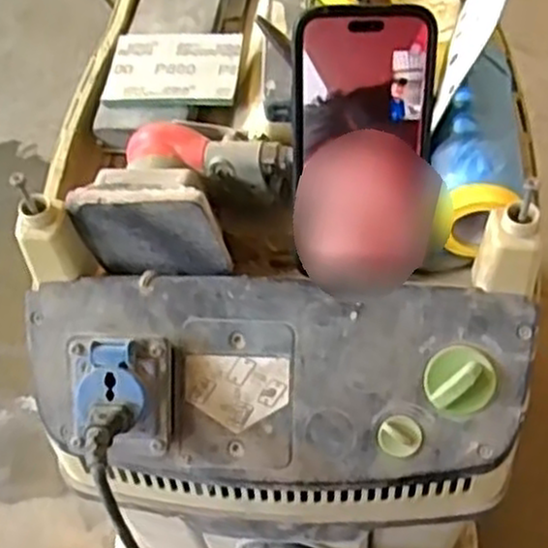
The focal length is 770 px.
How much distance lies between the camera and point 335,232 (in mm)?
478

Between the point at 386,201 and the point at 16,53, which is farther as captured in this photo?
the point at 16,53

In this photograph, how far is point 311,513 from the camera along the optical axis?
0.52 meters

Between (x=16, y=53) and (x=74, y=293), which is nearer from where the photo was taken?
(x=74, y=293)

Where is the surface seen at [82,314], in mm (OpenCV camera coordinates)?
(-125, 27, 507)

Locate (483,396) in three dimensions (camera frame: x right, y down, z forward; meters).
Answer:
(0.130, 0.076, 0.473)

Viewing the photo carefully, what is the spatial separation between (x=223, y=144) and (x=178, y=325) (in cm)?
11.9

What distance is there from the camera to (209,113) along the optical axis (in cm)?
60.9

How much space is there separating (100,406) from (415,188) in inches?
9.27

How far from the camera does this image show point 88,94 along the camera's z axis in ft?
1.99

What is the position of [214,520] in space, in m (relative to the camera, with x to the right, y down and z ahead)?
(-0.042, 0.174, 0.536)

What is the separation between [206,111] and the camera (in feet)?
1.99

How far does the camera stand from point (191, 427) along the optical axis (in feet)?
1.64

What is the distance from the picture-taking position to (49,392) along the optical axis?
511 millimetres

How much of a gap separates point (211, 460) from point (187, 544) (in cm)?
21.6

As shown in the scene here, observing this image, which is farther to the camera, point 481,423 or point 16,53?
point 16,53

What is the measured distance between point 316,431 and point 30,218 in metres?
0.22

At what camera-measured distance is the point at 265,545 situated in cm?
57.4

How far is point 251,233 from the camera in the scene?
1.796 feet

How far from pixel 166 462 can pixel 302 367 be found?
0.357ft

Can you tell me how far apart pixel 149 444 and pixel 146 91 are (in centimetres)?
27.1
